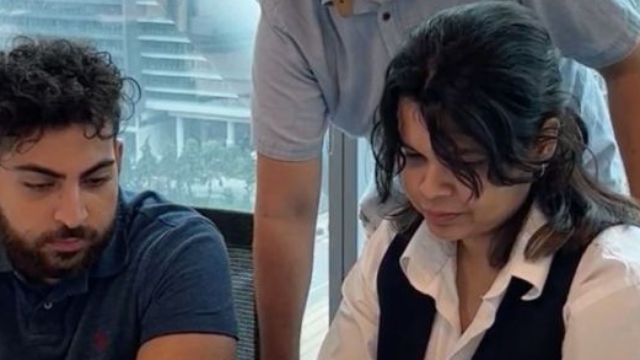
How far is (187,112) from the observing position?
2765 millimetres

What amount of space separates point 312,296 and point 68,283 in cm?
93

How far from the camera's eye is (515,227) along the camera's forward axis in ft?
4.76

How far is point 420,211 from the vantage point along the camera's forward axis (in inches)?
57.1

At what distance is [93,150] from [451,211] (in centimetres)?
56

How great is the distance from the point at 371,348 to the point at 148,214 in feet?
1.48

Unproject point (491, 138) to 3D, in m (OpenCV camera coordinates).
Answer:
(0.19, -0.05, 1.33)

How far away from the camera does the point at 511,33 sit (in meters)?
1.36

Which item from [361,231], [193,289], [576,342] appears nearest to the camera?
[576,342]

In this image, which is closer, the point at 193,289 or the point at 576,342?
the point at 576,342

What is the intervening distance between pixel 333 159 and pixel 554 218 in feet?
3.55

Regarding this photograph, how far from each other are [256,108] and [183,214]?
0.26m

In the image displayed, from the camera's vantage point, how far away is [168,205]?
181 centimetres

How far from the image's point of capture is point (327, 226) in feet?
8.31

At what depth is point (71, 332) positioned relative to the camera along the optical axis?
1.69m

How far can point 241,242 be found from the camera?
1.84m

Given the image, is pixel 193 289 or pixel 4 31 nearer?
pixel 193 289

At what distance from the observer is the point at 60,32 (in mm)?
2915

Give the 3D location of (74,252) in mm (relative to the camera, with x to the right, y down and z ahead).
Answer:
(-351, 104, 1673)

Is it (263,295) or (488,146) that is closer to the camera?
(488,146)

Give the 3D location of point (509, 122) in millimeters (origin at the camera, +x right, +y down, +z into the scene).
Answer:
(213, -65, 1338)

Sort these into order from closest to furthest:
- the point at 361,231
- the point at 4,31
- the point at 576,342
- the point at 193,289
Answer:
the point at 576,342 < the point at 193,289 < the point at 361,231 < the point at 4,31

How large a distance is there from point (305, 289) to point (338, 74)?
36cm
